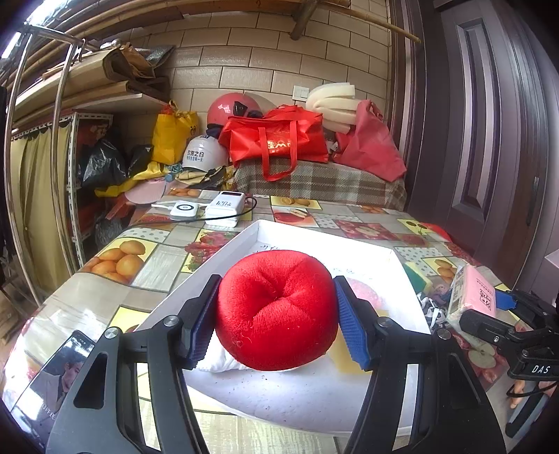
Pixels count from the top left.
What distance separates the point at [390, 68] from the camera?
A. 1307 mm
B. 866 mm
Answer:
B
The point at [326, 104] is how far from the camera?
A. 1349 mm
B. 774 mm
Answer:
B
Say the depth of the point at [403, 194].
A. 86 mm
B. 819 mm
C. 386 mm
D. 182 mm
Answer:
B
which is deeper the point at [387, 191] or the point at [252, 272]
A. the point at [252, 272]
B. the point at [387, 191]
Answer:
B
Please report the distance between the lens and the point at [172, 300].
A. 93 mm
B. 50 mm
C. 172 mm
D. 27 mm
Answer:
C
